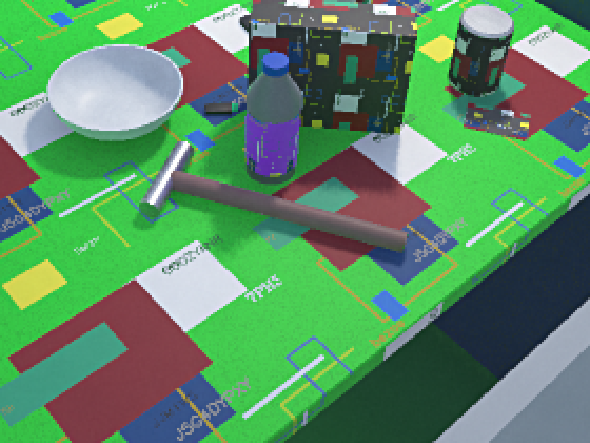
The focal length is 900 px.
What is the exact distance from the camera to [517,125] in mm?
1225

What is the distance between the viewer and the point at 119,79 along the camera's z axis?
4.032 feet

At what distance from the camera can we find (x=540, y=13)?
1.408 m

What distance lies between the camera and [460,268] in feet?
3.463

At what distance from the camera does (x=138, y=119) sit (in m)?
1.190

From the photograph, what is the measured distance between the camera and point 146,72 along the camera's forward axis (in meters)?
1.226

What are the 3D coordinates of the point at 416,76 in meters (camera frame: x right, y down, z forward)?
(0.175, -0.208, 1.285)

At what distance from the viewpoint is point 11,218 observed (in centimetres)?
107.1

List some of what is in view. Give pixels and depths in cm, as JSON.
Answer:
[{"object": "box", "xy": [338, 58], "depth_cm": 111.2}, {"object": "bottle", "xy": [272, 123], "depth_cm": 105.1}, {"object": "hammer", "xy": [260, 203], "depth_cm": 107.6}, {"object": "card", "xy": [498, 121], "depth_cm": 122.9}]

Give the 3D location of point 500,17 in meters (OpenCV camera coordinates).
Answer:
(0.280, -0.276, 1.206)

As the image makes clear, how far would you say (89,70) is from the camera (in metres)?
1.216
